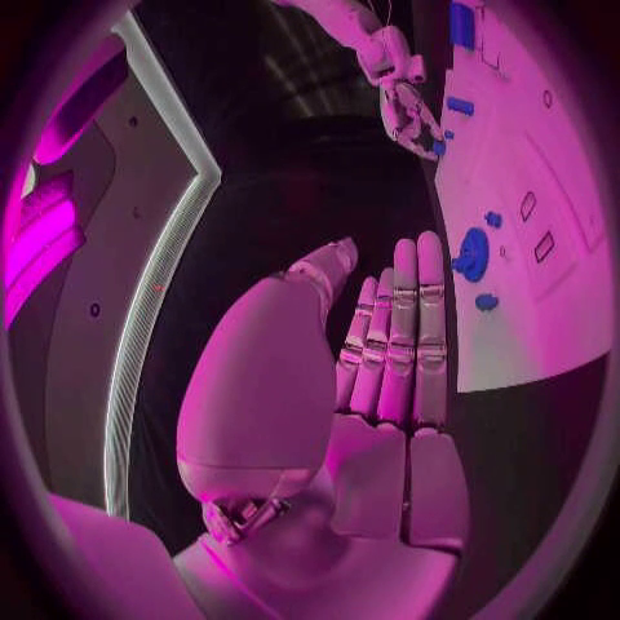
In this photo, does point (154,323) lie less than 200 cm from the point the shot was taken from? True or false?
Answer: true
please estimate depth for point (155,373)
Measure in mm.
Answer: Along the camera's viewing axis, point (155,373) is 780 mm out.
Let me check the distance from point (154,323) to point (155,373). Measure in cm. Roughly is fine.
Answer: Going straight from point (154,323) to point (155,373) covers 28 cm.
